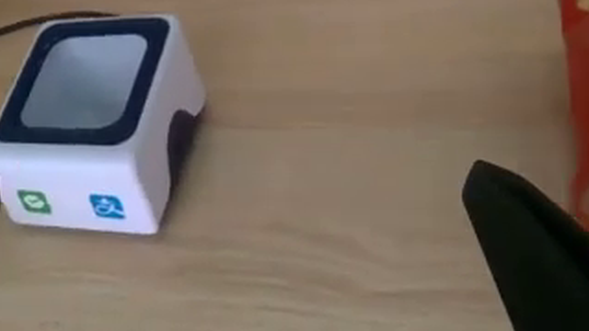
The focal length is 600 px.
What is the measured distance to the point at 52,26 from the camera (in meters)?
0.346

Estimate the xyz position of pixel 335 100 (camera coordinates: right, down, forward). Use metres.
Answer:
(0.023, -0.039, 0.374)

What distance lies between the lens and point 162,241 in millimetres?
315

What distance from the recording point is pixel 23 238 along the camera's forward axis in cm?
32.7

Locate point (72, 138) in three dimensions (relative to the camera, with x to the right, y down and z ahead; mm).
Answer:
(-111, -14, 291)

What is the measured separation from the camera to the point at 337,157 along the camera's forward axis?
343 mm

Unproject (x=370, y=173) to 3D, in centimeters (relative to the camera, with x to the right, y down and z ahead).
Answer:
(3.9, 0.5, 33.2)

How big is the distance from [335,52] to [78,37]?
0.164m

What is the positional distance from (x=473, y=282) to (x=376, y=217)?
5.5cm

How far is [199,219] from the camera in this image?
12.69 inches

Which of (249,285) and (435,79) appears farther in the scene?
(435,79)

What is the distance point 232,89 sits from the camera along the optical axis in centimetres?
39.4

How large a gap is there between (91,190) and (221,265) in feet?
0.252

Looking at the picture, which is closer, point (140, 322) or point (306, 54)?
point (140, 322)

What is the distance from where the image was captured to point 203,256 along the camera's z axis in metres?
0.306

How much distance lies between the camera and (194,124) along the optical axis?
0.356 meters

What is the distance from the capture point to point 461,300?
278mm

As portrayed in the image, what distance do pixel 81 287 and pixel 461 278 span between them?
186 mm

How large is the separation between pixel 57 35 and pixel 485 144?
0.245 metres

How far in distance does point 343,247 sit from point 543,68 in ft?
0.540

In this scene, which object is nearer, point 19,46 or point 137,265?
point 137,265
